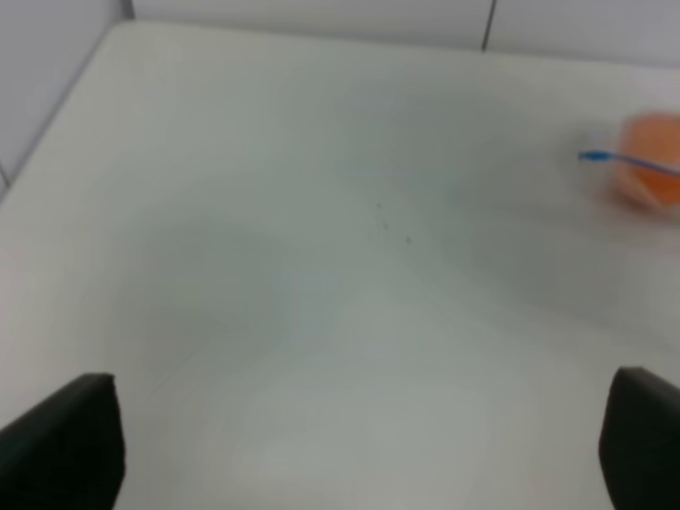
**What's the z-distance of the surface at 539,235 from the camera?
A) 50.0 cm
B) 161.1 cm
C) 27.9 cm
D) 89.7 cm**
A

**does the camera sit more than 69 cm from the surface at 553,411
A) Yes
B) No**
B

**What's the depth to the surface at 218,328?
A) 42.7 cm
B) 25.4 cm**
A

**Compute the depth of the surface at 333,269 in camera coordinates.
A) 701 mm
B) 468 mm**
B

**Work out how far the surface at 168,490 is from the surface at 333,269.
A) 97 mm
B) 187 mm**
B

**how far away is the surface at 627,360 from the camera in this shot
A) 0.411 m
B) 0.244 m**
A

